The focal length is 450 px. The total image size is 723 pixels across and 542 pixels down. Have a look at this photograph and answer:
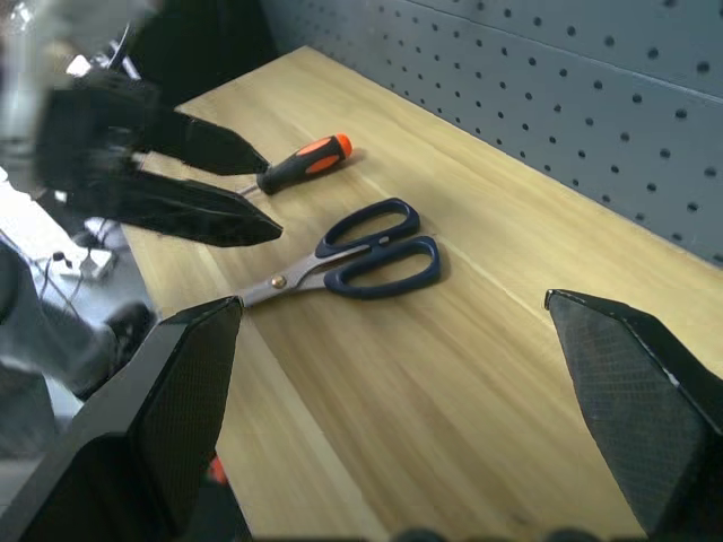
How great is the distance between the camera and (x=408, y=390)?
24.7 cm

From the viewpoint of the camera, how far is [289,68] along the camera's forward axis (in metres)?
0.536

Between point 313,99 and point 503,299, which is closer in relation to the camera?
point 503,299

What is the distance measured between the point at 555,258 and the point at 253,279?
20.6cm

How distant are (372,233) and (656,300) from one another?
0.599 feet

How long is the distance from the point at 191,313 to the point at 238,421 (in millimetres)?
189

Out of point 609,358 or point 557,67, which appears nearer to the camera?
point 609,358

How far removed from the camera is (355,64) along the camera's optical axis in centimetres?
48.7

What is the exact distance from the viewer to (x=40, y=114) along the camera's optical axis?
0.172m

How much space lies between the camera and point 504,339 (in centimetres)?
25.4

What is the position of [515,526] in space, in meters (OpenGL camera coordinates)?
(0.072, -0.115, -0.198)

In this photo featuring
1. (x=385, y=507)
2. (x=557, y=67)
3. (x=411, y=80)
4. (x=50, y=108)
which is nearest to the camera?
(x=50, y=108)

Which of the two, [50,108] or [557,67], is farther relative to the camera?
[557,67]

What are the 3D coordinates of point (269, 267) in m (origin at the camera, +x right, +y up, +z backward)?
(-0.064, 0.003, -0.329)

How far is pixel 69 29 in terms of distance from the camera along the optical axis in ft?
0.537

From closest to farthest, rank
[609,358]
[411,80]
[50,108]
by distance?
[609,358], [50,108], [411,80]

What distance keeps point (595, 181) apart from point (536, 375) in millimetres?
142

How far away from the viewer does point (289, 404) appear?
0.840 feet

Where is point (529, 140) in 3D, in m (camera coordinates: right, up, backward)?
(0.126, 0.096, -0.323)

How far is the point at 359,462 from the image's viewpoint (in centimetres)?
22.8

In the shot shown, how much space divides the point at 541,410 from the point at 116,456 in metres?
0.215

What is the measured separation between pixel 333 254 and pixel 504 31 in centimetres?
18.6

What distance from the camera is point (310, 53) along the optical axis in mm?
550
